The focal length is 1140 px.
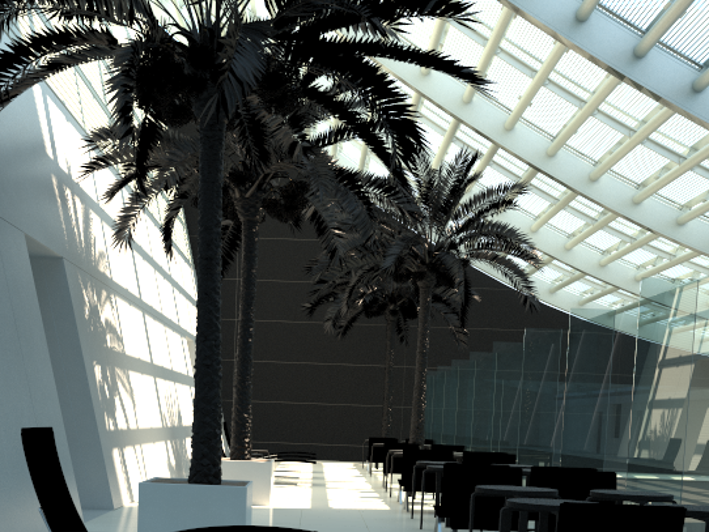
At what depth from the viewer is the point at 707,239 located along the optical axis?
77.0 ft

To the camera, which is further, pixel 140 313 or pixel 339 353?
pixel 339 353

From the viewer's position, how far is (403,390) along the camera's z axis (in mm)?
35581

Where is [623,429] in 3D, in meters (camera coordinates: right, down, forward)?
(2.93, 1.75, 12.54)

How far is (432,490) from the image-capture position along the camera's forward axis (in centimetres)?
1608

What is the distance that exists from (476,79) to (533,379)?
6.08 m

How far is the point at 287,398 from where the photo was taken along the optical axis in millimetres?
35405

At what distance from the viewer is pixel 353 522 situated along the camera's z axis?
14205 mm

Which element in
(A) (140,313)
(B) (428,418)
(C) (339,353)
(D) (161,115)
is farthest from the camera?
(C) (339,353)

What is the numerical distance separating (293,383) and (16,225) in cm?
2322

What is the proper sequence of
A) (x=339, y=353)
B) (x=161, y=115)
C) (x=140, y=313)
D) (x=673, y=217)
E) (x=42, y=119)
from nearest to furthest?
(x=161, y=115), (x=42, y=119), (x=140, y=313), (x=673, y=217), (x=339, y=353)

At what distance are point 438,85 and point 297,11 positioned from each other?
43.1ft

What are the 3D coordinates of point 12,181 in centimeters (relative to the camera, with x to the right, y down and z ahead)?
(-375, -91, 1297)

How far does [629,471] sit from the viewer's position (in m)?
10.4

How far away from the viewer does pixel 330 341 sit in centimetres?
3567

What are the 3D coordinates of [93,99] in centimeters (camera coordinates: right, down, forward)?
(-454, -279, 2096)

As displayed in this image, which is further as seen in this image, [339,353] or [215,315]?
[339,353]

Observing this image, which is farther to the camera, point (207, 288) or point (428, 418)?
point (428, 418)

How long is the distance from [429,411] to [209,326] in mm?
19736

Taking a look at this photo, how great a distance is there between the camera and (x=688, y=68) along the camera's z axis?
17.6 m

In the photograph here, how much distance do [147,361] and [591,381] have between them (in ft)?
32.1

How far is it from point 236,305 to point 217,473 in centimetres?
2504

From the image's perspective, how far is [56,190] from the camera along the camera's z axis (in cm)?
1553
